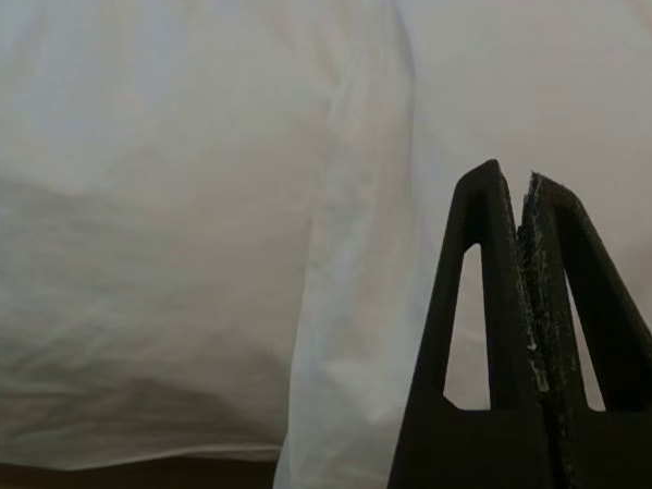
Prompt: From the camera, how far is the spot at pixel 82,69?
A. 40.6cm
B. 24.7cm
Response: A. 40.6cm

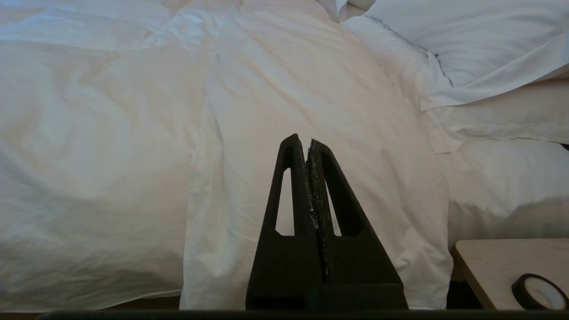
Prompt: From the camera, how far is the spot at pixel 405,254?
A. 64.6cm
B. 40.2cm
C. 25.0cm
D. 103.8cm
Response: B. 40.2cm

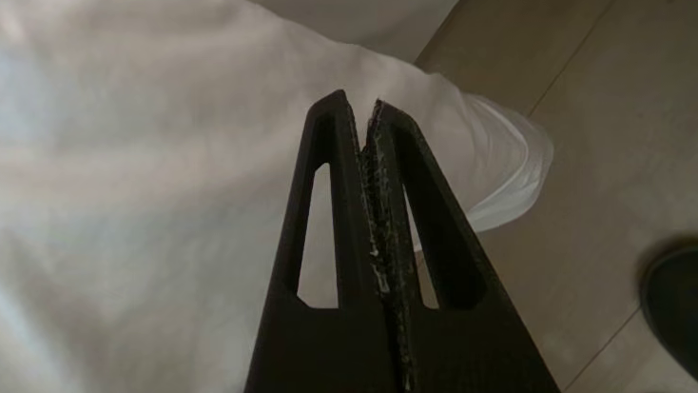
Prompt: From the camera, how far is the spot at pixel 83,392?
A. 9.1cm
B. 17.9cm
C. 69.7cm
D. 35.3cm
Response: B. 17.9cm

